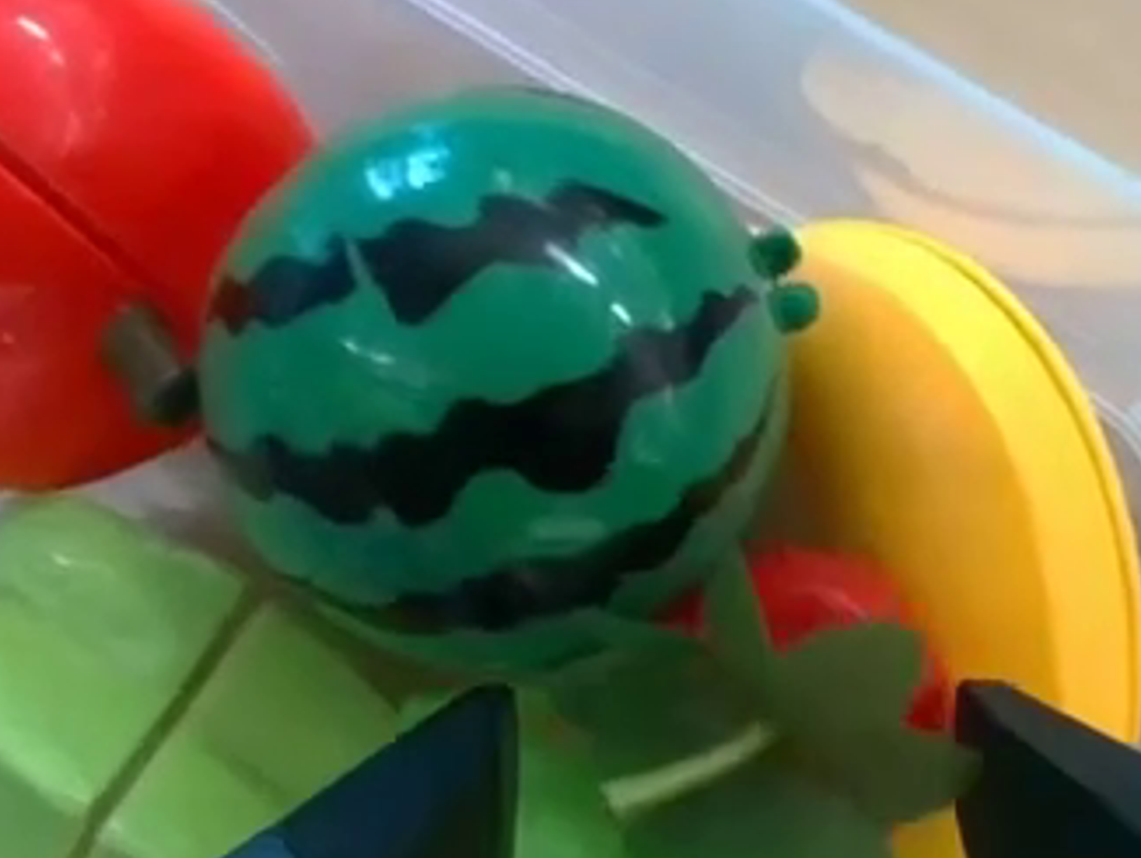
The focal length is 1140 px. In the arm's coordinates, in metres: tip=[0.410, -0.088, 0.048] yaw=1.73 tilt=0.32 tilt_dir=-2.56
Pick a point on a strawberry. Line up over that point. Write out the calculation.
Strawberry: pixel (827, 618)
Where the gripper would land: (740, 721)
Error right in the picture ≈ 0.009 m
Error up in the picture ≈ 0.010 m
Picture right, in the arm's axes = (cos(yaw), sin(yaw)) = (cos(1.73), sin(1.73)) = (-0.159, 0.987)
Picture up, in the arm's axes = (-sin(yaw), cos(yaw)) = (-0.987, -0.159)
Move = error right × picture right + error up × picture up = 0.009 × (-0.159, 0.987) + 0.010 × (-0.987, -0.159) = (-0.011, 0.007) m
Target = tip + move = (0.410, -0.088) + (-0.011, 0.007) = (0.399, -0.081) m
Distance to move = √((-0.011)² + 0.007²) = 0.013 m
Lined up before the move (within 0.02 m)? 0.013 < 0.02, so yes
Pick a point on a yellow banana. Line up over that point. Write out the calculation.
Yellow banana: pixel (1041, 534)
Where the gripper would land: (740, 721)
Error right in the picture ≈ 0.032 m
Error up in the picture ≈ 0.018 m
Picture right, in the arm's axes = (cos(yaw), sin(yaw)) = (cos(1.73), sin(1.73)) = (-0.159, 0.987)
Picture up, in the arm's axes = (-sin(yaw), cos(yaw)) = (-0.987, -0.159)
Move = error right × picture right + error up × picture up = 0.032 × (-0.159, 0.987) + 0.018 × (-0.987, -0.159) = (-0.023, 0.029) m
Target = tip + move = (0.410, -0.088) + (-0.023, 0.029) = (0.387, -0.059) m
Distance to move = √((-0.023)² + 0.029²) = 0.037 m
Lined up before the move (within 0.02 m)? 0.037 ≥ 0.02, so no
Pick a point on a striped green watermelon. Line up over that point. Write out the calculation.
Striped green watermelon: pixel (488, 376)
Where the gripper would land: (740, 721)
Error right in the picture ≈ -0.021 m
Error up in the picture ≈ 0.033 m
Picture right, in the arm's axes = (cos(yaw), sin(yaw)) = (cos(1.73), sin(1.73)) = (-0.159, 0.987)
Picture up, in the arm's axes = (-sin(yaw), cos(yaw)) = (-0.987, -0.159)
Move = error right × picture right + error up × picture up = -0.021 × (-0.159, 0.987) + 0.033 × (-0.987, -0.159) = (-0.029, -0.026) m
Target = tip + move = (0.410, -0.088) + (-0.029, -0.026) = (0.381, -0.114) m
Distance to move = √((-0.029)² + (-0.026)²) = 0.039 m
Lined up before the move (within 0.02 m)? 0.039 ≥ 0.02, so no
